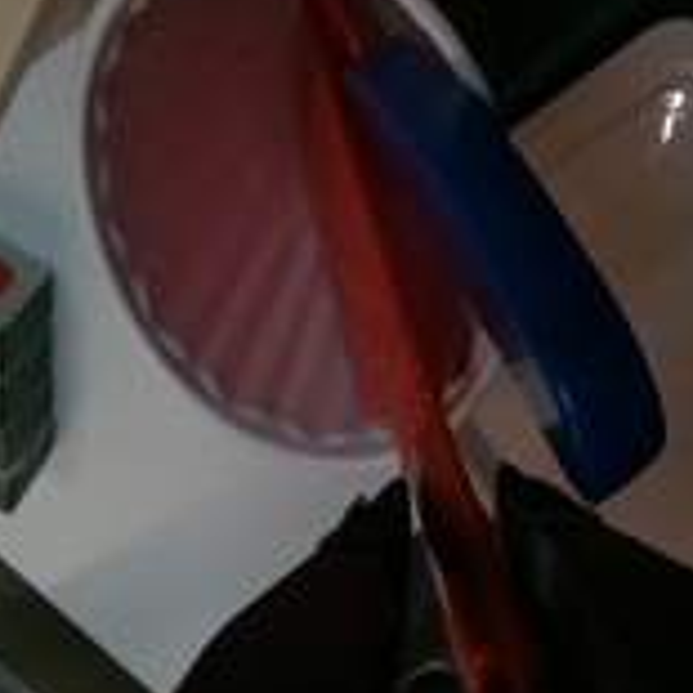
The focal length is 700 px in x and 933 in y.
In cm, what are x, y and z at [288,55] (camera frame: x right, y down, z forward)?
(-1.7, -6.6, 22.2)

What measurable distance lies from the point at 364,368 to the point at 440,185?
0.225 feet

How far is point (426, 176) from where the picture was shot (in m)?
0.128

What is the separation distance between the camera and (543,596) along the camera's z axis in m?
0.111

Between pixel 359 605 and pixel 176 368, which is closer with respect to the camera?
pixel 359 605

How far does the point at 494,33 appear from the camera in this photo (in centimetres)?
22.8

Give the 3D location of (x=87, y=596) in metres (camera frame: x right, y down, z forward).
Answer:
(-0.154, 0.112, 0.426)

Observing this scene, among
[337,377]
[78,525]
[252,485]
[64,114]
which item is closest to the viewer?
[337,377]

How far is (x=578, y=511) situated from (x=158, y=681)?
394 millimetres

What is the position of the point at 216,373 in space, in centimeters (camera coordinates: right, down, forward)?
(-3.5, 0.6, 19.3)

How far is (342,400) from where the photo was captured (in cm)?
19.8

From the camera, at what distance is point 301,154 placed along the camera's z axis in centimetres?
22.6

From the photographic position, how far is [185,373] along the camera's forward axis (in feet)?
0.616

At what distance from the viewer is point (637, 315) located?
0.256 metres

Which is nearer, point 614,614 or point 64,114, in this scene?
point 614,614

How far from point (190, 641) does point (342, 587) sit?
351 millimetres

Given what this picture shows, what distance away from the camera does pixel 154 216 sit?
0.615ft

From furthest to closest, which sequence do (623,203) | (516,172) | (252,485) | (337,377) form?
(252,485), (623,203), (337,377), (516,172)

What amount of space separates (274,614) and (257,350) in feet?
0.376

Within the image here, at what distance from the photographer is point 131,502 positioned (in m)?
0.377

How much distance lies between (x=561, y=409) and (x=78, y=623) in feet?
1.335

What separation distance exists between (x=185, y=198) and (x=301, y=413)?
5.3 centimetres
